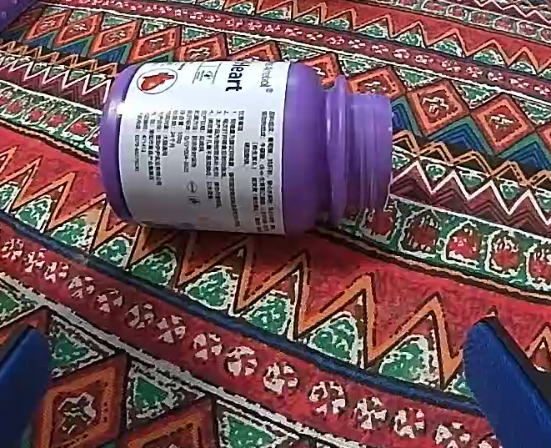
Is point (x=127, y=247) or is point (x=506, y=421) the farther one from the camera?
(A) point (x=506, y=421)
(B) point (x=127, y=247)
B

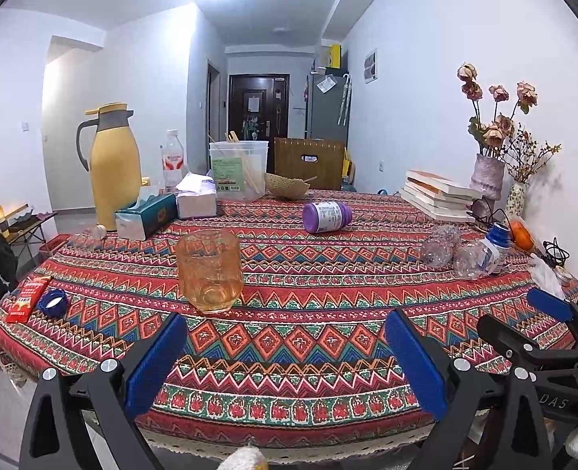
Is point (x=308, y=101) or is point (x=382, y=233) the farther one from the camera?
(A) point (x=382, y=233)
(B) point (x=308, y=101)
B

